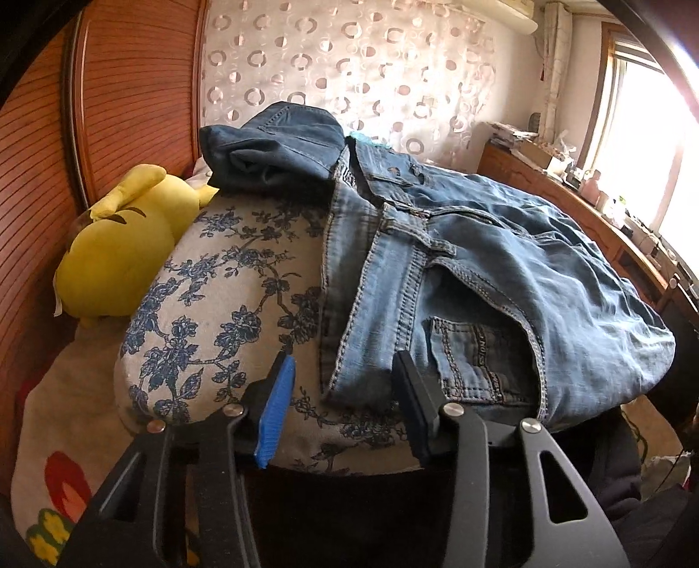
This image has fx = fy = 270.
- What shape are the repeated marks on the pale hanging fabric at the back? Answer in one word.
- Circles
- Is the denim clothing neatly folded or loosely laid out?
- Loosely laid out
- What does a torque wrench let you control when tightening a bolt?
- How much turning force is applied
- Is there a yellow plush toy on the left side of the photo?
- Yes, there is
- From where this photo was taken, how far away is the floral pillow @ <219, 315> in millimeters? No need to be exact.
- ~145 mm
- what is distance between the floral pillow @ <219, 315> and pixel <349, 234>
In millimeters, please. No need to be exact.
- ~96 mm
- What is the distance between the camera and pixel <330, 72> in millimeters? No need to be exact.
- ~1382 mm
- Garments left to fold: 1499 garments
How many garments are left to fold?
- There are 1499 garments left to fold.
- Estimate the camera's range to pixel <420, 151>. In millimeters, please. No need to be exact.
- ~1795 mm
